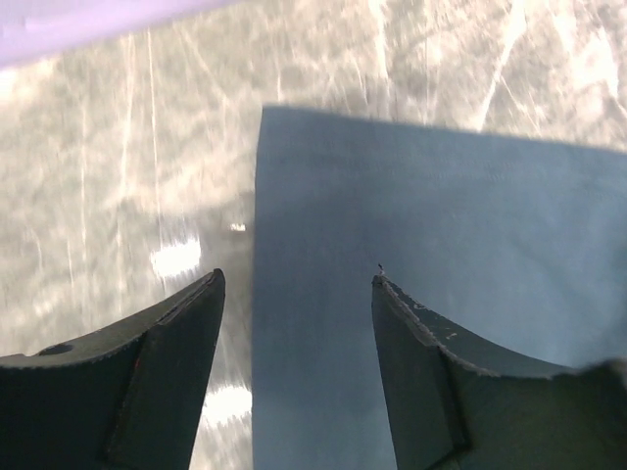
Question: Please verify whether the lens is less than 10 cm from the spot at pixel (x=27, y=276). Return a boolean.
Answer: False

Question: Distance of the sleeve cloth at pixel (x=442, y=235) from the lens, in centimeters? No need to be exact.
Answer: 18 cm

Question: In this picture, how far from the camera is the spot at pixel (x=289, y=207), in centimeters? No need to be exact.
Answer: 17 cm

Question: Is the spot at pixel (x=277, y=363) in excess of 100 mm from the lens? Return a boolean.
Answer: True

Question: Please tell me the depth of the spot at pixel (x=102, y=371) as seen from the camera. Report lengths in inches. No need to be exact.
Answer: 3 in

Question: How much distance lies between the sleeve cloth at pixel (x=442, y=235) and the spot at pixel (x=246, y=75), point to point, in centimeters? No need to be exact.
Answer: 11 cm

